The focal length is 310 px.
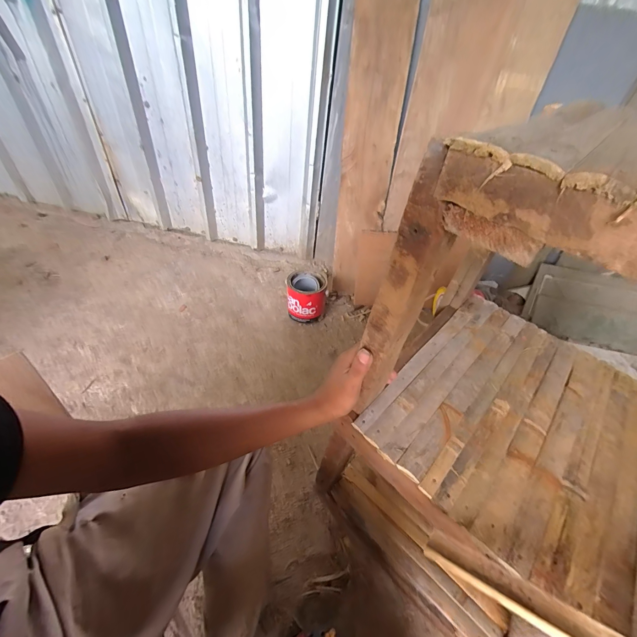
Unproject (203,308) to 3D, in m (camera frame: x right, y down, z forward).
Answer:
(-0.457, -0.039, 1.215)

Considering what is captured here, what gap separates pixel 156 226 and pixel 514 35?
1.576m

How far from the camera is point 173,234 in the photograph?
152.0cm

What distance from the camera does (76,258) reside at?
135.9 centimetres

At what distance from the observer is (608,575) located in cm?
32.4

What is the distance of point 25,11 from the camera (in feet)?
3.688

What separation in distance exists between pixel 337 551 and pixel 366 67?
130.8cm

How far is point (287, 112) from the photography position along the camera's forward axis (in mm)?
1150

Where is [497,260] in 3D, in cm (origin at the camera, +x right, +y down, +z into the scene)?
(77.3, -25.2, 131.9)

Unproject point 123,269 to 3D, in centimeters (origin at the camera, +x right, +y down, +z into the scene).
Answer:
(-88.6, -22.2, 139.1)

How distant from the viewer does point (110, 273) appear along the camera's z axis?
1.375 meters

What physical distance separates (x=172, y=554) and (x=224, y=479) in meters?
0.115

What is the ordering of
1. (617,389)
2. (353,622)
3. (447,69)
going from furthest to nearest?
1. (447,69)
2. (353,622)
3. (617,389)

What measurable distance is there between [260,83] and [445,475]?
50.92 inches

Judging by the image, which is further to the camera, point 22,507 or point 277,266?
point 277,266

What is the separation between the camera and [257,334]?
1132 millimetres

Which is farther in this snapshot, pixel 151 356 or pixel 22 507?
pixel 151 356

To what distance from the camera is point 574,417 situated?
0.465 m

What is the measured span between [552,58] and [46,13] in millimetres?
1697

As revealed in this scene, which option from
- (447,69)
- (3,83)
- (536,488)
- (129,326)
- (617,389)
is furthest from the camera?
(3,83)

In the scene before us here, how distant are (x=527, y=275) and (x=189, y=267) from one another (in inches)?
58.00

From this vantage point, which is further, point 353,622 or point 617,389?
point 353,622

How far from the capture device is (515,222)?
20.1cm
